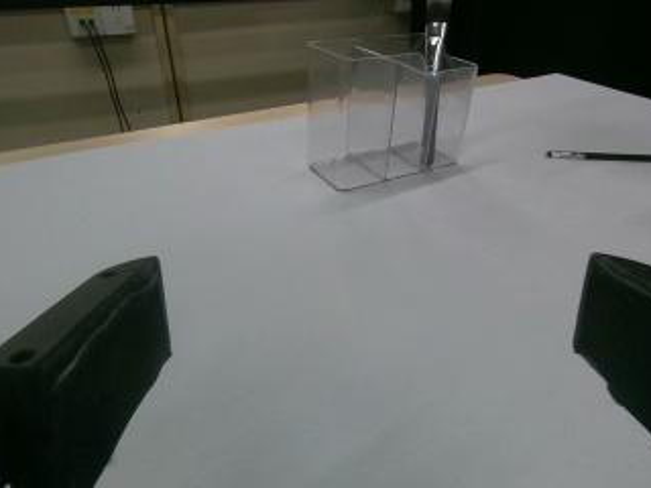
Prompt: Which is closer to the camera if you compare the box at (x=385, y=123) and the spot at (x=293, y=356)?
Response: The spot at (x=293, y=356) sits closer.

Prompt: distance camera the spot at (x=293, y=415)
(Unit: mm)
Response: Around 187 millimetres.

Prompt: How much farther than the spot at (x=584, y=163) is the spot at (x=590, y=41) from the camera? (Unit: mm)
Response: It's 647 millimetres deeper.

